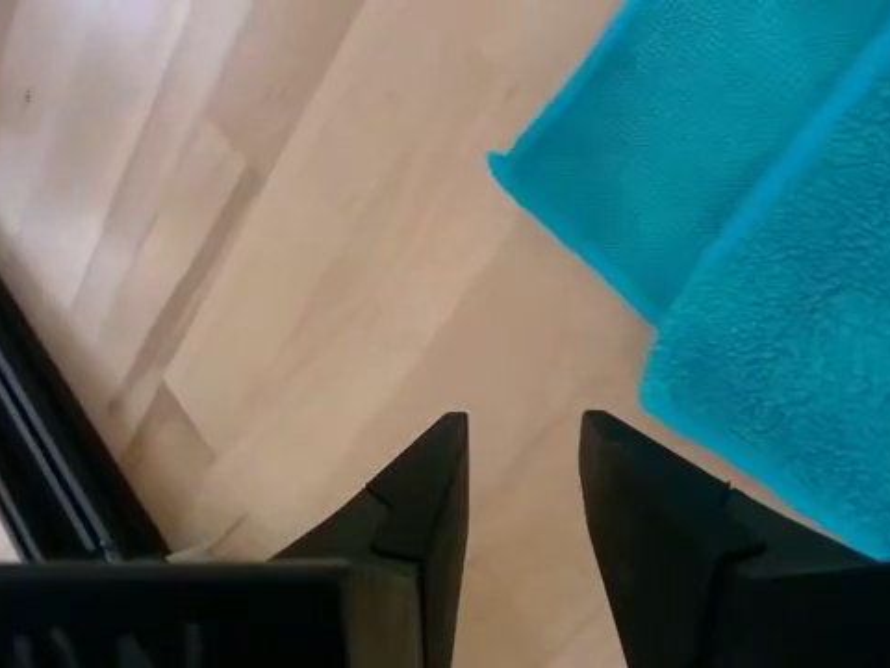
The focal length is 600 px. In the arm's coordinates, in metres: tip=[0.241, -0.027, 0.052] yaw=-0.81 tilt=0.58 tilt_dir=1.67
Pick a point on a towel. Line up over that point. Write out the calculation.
Towel: pixel (685, 104)
Going straight down, the gripper lands at: (604, 409)
Offset right in the image ~ 0.022 m
Offset up in the image ~ 0.078 m
Image right, in the arm's axes = (cos(yaw), sin(yaw)) = (cos(-0.81), sin(-0.81)) = (0.689, -0.724)
Image up, in the arm's axes = (-sin(yaw), cos(yaw)) = (0.724, 0.689)
Move = offset right * image right + offset up * image up = 0.022 * (0.689, -0.724) + 0.078 * (0.724, 0.689) = (0.072, 0.038) m
New position = tip + move = (0.241, -0.027) + (0.072, 0.038) = (0.313, 0.011) m
Distance to move = sqrt(0.072**2 + 0.038**2) = 0.081 m
Already lined up (within 0.02 m)? 0.081 >= 0.02, so no
